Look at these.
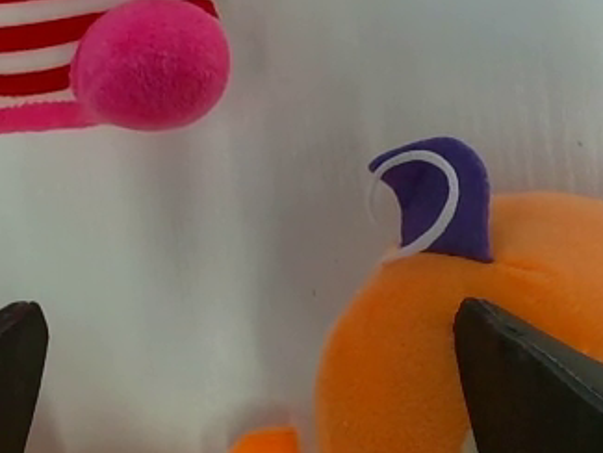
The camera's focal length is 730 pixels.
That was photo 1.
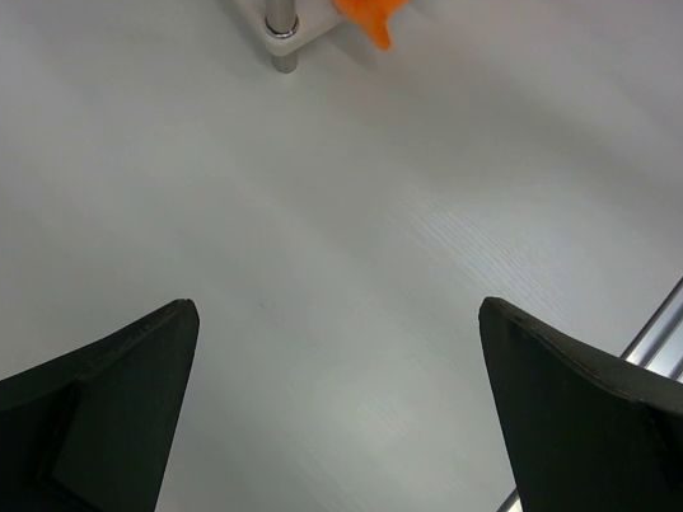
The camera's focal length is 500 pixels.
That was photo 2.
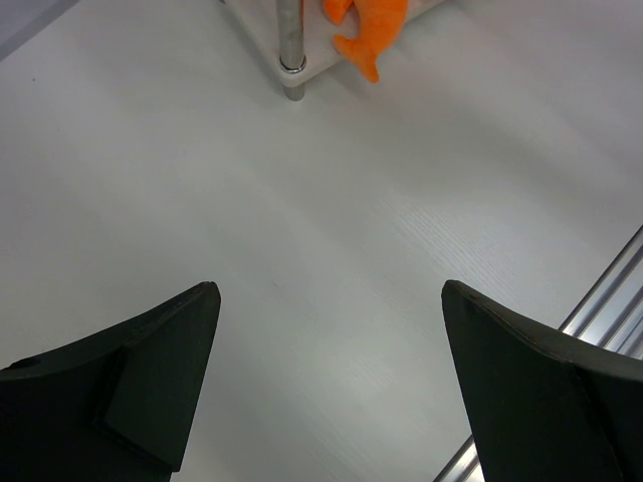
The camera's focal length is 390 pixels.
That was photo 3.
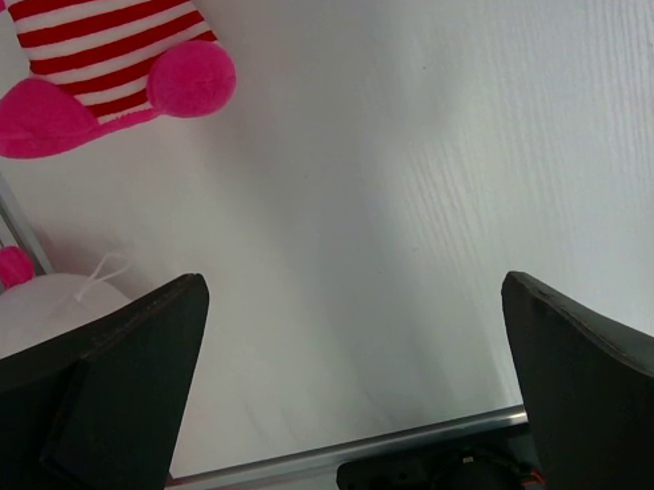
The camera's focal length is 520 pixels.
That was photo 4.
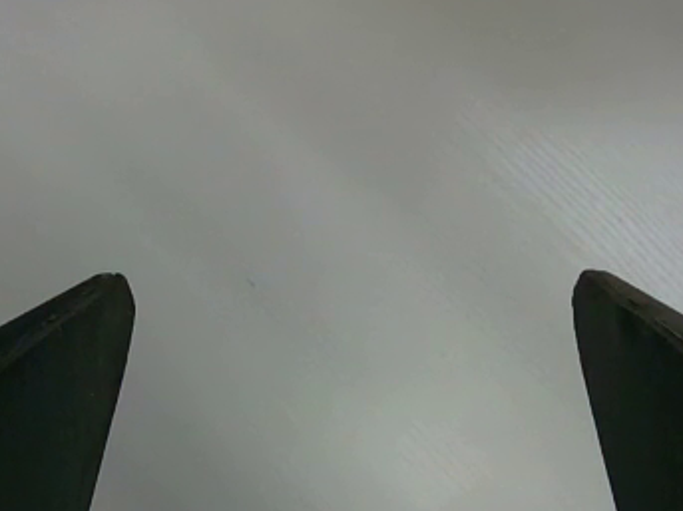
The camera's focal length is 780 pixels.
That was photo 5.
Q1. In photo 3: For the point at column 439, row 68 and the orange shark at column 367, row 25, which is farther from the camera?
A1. point at column 439, row 68

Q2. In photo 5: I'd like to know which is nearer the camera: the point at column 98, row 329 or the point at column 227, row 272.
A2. point at column 98, row 329

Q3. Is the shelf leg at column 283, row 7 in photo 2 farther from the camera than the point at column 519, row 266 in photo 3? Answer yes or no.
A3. No.

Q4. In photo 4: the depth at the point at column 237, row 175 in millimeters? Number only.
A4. 316

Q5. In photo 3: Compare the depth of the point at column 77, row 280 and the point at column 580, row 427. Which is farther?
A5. point at column 77, row 280

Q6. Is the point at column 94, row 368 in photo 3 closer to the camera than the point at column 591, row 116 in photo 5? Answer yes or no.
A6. Yes.

